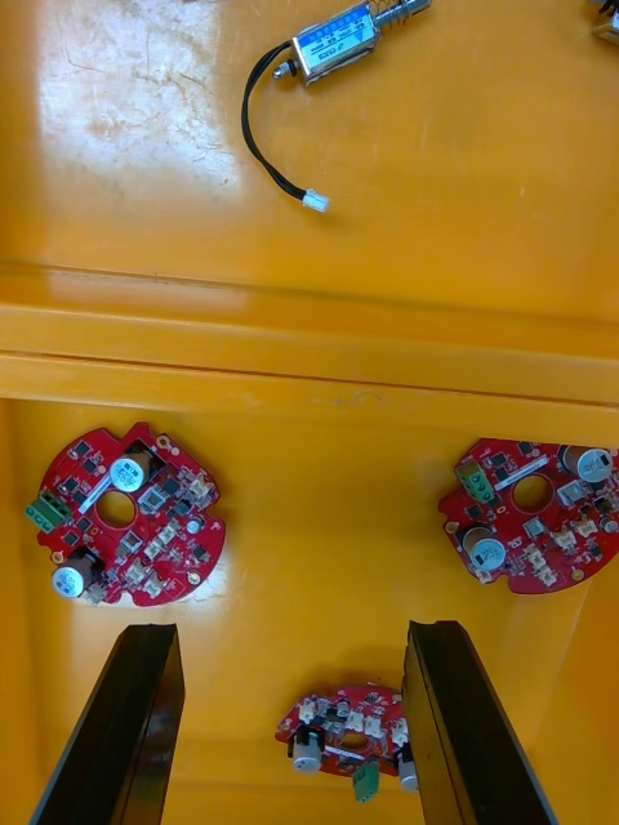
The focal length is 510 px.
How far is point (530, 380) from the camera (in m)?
0.167
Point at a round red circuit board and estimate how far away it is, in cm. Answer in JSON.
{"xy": [355, 726], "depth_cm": 28.0}
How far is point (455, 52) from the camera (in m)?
0.191
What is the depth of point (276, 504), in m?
0.250
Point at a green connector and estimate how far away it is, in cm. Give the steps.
Location: (364, 783)
Edge pixels: (352, 782), (378, 782)
Size in pixels = 378 - 352 = 26 px
Real size ≈ 1.5 cm
Distance = focal length × real size / size in pixels = 510 × 1.5 / 26 = 29.4 cm
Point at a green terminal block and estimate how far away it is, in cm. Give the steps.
Location: (45, 511)
Edge pixels: (37, 500), (60, 525)
Size in pixels = √((60 - 37)² + (525 - 500)²) = 34 px
Real size ≈ 1.6 cm
Distance = focal length × real size / size in pixels = 510 × 1.6 / 34 = 24.0 cm
